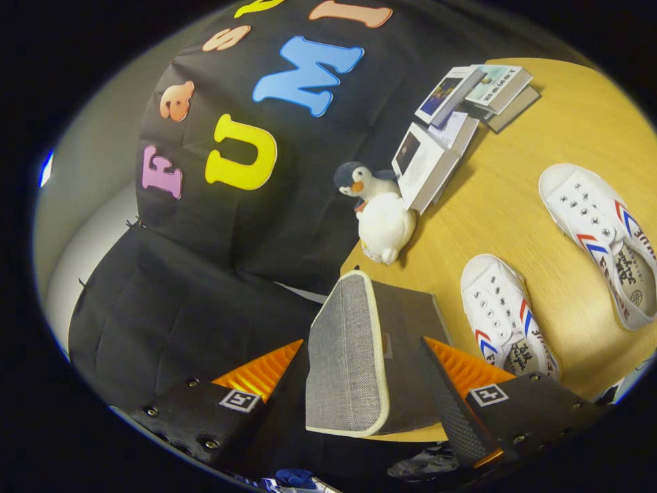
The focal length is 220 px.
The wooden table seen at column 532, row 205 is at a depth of 8.5 inches.
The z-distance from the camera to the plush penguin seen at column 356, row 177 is 22.0 inches.
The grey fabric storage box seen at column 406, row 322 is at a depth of 11.0 inches.
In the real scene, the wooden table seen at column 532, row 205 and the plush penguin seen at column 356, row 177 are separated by 16.8 inches, point to point.
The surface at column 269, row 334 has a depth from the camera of 37.2 inches.
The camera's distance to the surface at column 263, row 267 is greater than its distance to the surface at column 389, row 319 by 35.9 inches.
